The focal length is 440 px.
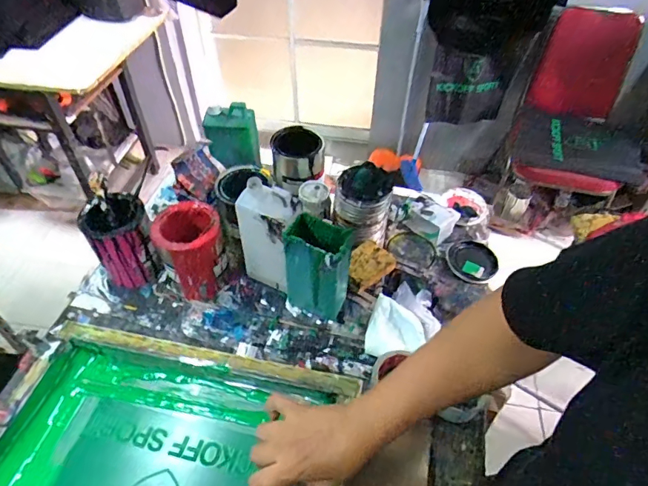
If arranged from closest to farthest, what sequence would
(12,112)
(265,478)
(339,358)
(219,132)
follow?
1. (265,478)
2. (339,358)
3. (219,132)
4. (12,112)

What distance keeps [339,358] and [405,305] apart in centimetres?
15.1

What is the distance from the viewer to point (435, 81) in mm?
1827

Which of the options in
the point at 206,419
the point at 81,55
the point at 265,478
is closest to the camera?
the point at 265,478

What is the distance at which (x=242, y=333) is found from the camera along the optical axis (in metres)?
0.775

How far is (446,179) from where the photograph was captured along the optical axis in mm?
2286

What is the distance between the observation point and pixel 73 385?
2.292 feet

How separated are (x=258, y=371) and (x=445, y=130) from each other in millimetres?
1787

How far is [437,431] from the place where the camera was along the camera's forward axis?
2.253 ft

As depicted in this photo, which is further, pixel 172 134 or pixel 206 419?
pixel 172 134

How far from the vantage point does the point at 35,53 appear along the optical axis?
1.684 metres

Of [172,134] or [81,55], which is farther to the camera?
[172,134]

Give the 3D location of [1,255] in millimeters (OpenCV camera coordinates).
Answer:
(-1451, 55, 1987)

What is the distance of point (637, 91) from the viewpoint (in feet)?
5.846

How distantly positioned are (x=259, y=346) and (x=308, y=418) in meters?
0.291

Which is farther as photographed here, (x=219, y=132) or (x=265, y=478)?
(x=219, y=132)

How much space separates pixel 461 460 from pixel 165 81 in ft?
6.958

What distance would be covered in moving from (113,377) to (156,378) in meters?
0.072

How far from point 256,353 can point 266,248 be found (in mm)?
185

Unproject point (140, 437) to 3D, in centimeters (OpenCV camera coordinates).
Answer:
(-26.7, 28.3, 64.1)

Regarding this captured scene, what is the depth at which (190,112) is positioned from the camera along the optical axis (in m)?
2.336

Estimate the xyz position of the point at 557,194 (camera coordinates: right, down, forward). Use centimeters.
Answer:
(113.2, -23.6, 214.0)

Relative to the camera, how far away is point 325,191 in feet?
2.792
